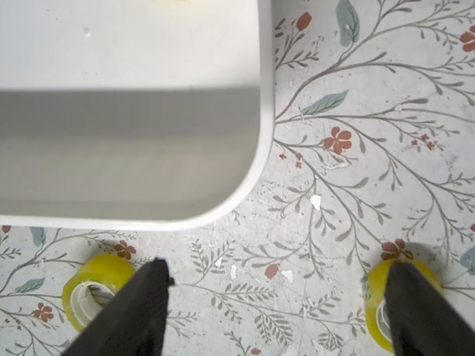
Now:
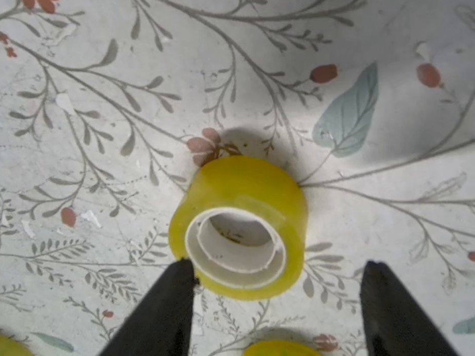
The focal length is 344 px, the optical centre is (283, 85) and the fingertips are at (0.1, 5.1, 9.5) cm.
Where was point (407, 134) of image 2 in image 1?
out of view
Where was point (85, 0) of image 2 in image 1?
[362, 154]
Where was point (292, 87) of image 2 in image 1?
[458, 229]
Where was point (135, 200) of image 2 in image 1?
[328, 270]
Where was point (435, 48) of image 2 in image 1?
out of view
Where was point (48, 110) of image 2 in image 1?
[302, 202]
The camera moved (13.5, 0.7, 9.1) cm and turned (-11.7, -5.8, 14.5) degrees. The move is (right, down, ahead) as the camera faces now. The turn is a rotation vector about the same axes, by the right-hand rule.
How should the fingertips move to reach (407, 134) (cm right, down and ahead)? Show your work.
Same point in image 1: out of view, so can't triangulate
Depth by eye ≈ 11.4 cm
Right of the camera = (x − centre x) × depth / focal length = (407 − 283) × 11.4 / 344 = 4.1 cm
Down from the camera = (y − centre y) × depth / focal length = (134 − 85) × 11.4 / 344 = 1.6 cm
Offset = (right, down, depth) − fingertips = (4.1, 1.6, 11.4) − (0.1, 5.1, 9.5) = (4.0, -3.5, 1.9) cm
If I closed now, would that point be between the fingertips? no
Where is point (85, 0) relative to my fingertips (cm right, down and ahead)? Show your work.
Same point in image 1: (362, 154)
Lens distortion: small
Corrected for the turn = (362, 154) rotated by (11.7, 5.8, -14.5) degrees = (404, 58)
Disparity in x = 404 − 85 = 319 px
Pixels from centre = 404 − 283 = 121 px
Depth = (focal length × move right − pixels from centre × move ahead) / disparity = (344 × 13.5 − 121 × 9.1) / 319 = (4644 − 1101.1) / 319 = 3542.9 / 319 = 11.1 cm
Right of the camera = (x − centre x) × depth / focal length = (85 − 283) × 11.1 / 344 = -6.4 cm
Down from the camera = (y − centre y) × depth / focal length = (0 − 85) × 11.1 / 344 = -2.7 cm
Offset = (right, down, depth) − fingertips = (-6.4, -2.7, 11.1) − (0.1, 5.1, 9.5) = (-6.5, -7.8, 1.6) cm
If I closed now, would that point be between the fingertips? no
